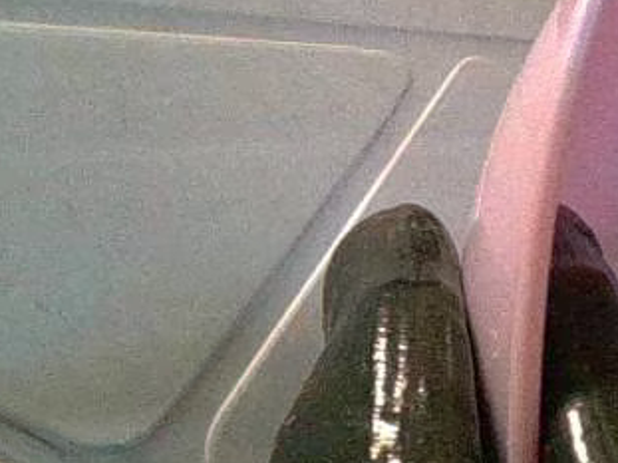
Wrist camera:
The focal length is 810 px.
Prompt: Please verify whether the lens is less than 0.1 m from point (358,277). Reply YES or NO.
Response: YES.

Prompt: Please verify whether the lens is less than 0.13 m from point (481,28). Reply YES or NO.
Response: NO.

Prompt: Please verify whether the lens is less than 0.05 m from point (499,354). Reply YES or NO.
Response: NO.

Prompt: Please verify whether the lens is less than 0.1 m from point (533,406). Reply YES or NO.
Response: YES.

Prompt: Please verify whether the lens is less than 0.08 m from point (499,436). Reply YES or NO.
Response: YES.

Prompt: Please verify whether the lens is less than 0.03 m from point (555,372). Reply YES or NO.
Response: NO.

